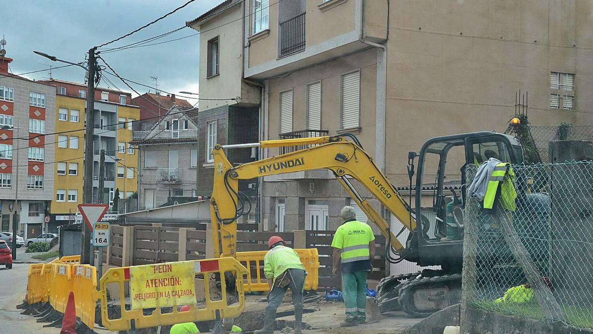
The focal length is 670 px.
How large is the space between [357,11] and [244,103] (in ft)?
24.6

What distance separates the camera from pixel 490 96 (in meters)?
18.7

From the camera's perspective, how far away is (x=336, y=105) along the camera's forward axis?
2012cm

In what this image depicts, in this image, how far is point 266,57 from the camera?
22.9 m

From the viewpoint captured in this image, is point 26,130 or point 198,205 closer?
point 198,205

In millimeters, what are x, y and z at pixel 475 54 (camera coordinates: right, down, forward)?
(4940, -3107, 18547)

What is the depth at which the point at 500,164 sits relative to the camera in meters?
7.45

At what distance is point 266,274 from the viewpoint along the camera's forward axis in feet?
34.0

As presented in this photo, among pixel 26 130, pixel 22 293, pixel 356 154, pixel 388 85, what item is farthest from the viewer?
pixel 26 130

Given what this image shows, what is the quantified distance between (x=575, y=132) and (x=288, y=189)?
9.09 meters

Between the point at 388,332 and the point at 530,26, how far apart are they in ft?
41.6

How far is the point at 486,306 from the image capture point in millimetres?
7445

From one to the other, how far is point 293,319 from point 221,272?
1.90 meters

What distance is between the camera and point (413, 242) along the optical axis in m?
11.4

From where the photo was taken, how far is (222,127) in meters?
26.3

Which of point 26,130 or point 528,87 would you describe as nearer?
point 528,87

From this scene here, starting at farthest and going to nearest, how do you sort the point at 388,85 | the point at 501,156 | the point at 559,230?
the point at 388,85 → the point at 501,156 → the point at 559,230

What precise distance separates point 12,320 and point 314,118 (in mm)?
10587

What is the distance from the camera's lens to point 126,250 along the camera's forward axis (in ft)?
63.5

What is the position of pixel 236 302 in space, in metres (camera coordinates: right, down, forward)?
(-0.95, 2.17, 10.77)

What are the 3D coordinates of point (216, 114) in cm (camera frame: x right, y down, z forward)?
(-318, -208, 2666)

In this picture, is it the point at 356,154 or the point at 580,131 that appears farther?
the point at 580,131

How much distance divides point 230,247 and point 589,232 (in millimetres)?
6185
